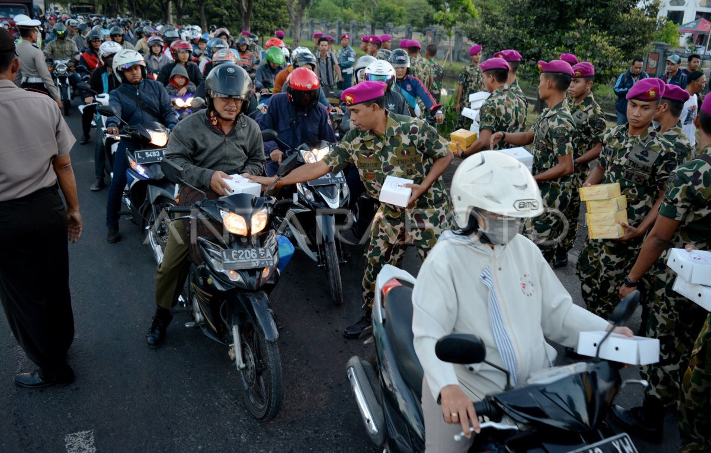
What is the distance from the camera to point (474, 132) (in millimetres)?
6336

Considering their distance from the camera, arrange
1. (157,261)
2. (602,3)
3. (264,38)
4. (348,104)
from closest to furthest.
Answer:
(348,104) < (157,261) < (602,3) < (264,38)

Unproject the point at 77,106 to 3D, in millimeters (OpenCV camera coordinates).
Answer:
(-7374, -3195, 14805)

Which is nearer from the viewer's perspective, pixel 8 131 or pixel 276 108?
pixel 8 131

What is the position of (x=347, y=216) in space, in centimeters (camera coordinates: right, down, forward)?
(-8, -10, 545)

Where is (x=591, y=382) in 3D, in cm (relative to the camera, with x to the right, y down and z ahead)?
(84, 56, 198)

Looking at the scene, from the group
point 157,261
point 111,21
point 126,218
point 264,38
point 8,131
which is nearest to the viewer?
point 8,131

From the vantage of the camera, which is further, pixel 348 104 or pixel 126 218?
pixel 126 218

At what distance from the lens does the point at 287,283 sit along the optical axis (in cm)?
561

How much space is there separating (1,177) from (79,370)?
1510 mm

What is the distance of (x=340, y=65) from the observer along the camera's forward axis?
12688 millimetres

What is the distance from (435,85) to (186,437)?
30.8 feet

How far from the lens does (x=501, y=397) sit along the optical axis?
196cm

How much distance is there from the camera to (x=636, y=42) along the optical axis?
36.9ft

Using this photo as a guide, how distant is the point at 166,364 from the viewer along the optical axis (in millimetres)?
4098

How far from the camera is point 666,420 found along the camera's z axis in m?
3.73

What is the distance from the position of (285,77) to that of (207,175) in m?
4.51

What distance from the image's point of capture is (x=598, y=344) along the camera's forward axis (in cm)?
205

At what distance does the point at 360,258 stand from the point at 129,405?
311 centimetres

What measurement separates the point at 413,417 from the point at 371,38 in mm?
11299

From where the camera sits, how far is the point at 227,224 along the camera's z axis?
3447 millimetres

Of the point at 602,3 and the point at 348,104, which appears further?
the point at 602,3

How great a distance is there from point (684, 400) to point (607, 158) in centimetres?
217
